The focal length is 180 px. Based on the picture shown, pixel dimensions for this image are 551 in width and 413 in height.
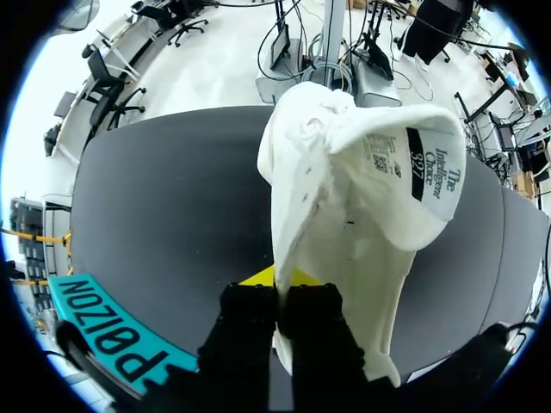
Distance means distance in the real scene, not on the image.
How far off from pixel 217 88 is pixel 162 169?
131.8 centimetres

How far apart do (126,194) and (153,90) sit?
1.953 meters

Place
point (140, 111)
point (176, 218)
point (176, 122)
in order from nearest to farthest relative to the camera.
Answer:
point (176, 218)
point (176, 122)
point (140, 111)

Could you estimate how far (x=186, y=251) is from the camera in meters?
0.217

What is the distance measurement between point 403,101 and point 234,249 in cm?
152.9

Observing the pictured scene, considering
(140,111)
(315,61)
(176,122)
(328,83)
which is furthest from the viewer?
(140,111)

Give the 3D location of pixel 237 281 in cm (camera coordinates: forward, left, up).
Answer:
(20.3, 5.2, -9.7)

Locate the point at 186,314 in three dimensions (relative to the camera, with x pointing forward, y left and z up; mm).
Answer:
(203, 137, -164)

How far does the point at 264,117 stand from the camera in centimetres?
23.4

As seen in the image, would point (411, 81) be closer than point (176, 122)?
No

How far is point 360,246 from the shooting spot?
0.523 ft

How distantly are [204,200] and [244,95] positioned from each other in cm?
120.5

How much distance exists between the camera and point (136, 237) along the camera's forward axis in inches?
9.17

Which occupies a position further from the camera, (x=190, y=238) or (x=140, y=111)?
(x=140, y=111)

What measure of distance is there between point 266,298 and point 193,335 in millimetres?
235

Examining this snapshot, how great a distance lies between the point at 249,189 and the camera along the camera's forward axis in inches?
8.62

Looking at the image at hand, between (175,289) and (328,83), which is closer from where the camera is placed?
(175,289)

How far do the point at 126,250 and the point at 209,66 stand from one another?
1761 mm

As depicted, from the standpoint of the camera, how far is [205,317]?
200 mm

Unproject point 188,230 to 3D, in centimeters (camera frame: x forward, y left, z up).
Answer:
(22.1, 12.2, -3.7)

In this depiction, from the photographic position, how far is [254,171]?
0.222 metres

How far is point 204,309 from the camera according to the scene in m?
0.201

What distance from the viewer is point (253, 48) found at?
4.086 ft
